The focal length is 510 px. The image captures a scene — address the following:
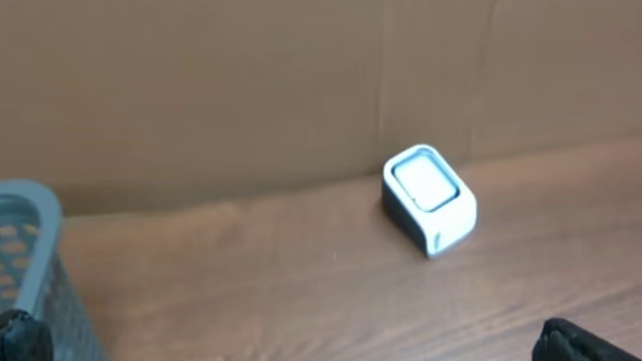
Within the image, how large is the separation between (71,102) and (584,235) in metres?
0.72

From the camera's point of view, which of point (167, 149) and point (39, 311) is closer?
point (39, 311)

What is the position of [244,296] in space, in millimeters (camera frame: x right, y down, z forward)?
(-103, 154, 680)

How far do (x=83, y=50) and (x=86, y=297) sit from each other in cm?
33.7

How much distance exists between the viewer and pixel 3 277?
1.661 ft

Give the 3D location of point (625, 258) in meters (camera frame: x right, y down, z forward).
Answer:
(0.395, 0.101, 0.689)

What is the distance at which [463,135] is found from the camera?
787 millimetres

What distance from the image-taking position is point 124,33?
1.950 ft

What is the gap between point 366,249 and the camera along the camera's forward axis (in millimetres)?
722

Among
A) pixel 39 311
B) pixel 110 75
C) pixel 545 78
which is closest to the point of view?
pixel 39 311

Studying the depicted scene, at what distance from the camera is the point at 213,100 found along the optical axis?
682mm

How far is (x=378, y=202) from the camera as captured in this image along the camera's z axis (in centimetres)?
77.9

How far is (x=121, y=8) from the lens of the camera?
57.1 cm

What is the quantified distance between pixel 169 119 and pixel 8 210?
11.27 inches

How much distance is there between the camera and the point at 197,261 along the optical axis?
722 millimetres

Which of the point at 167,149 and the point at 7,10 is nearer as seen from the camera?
the point at 7,10

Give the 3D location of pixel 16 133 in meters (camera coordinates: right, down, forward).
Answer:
(-0.430, -0.066, 0.682)

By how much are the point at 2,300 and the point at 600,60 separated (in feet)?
2.67

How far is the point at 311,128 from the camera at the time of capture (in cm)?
74.0

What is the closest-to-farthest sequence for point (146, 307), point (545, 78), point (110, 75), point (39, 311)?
point (39, 311)
point (110, 75)
point (146, 307)
point (545, 78)

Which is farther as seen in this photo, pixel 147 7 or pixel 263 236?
pixel 263 236

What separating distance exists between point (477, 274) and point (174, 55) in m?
0.48

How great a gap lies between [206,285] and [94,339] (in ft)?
0.60
